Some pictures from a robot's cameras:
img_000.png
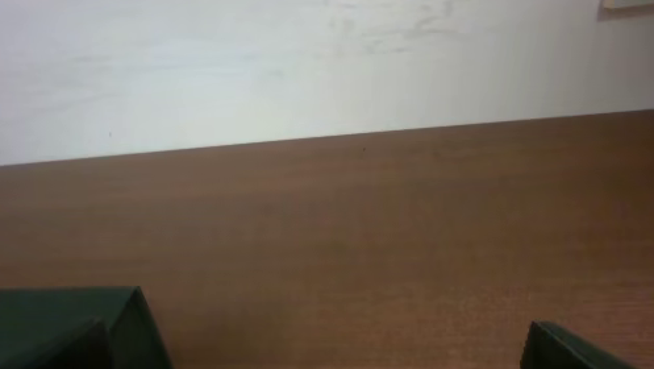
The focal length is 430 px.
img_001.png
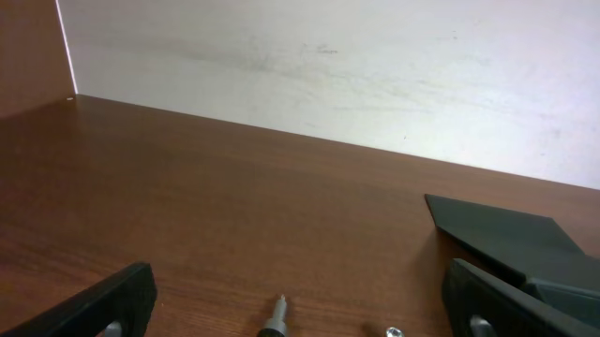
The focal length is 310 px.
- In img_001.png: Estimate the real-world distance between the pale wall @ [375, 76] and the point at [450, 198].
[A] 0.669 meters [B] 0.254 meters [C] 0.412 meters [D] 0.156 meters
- [B]
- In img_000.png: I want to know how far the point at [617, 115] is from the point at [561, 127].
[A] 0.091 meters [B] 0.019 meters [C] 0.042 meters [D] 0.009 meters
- [A]
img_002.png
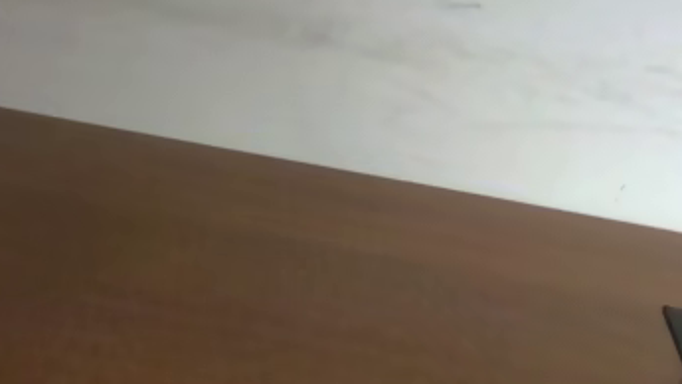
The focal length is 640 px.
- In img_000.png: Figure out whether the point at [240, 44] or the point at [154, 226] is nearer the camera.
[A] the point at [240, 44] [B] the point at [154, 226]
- [B]
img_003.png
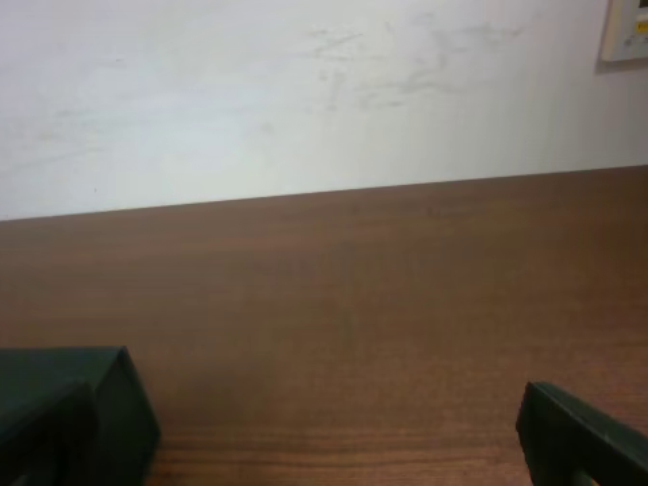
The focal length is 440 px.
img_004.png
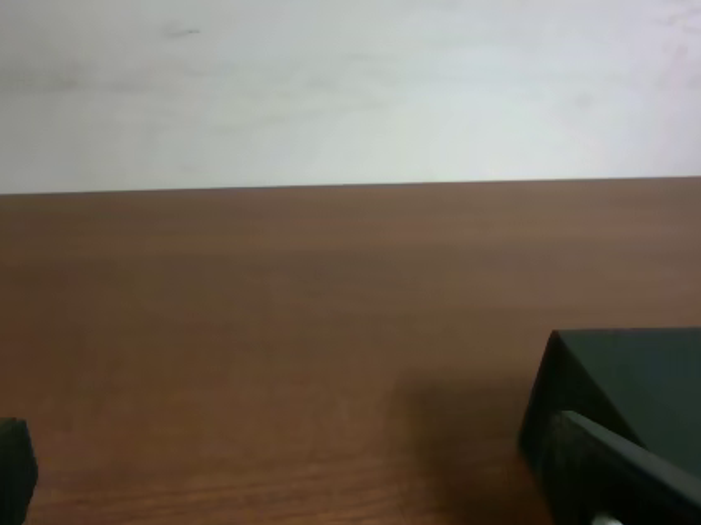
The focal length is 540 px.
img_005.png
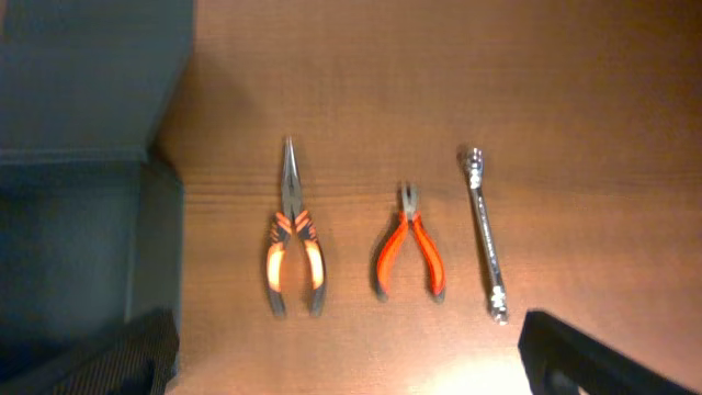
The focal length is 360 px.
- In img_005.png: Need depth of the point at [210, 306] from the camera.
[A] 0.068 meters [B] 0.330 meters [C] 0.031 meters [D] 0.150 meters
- [B]
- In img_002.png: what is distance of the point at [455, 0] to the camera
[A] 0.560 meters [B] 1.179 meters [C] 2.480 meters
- [A]
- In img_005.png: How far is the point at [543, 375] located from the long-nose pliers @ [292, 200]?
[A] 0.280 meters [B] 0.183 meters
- [A]
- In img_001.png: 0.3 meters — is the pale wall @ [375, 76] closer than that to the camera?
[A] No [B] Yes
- [A]
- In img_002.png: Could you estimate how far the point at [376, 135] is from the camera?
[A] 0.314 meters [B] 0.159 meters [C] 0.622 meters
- [C]
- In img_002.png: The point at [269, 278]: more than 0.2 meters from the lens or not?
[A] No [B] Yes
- [B]
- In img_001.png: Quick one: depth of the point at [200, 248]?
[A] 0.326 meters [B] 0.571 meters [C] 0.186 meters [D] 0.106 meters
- [A]
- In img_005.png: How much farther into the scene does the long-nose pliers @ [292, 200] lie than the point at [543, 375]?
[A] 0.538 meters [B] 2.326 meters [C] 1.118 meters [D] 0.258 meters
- [D]
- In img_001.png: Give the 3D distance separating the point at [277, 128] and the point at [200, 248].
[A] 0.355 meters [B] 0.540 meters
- [A]
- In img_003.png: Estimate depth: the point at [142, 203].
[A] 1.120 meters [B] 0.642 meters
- [B]
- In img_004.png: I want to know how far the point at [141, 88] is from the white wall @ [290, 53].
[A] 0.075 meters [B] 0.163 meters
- [B]
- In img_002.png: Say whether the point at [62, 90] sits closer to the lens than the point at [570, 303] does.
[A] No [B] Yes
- [A]
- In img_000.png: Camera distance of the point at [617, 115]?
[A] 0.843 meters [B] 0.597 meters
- [B]
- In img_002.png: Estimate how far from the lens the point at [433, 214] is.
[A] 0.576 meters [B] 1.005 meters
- [A]
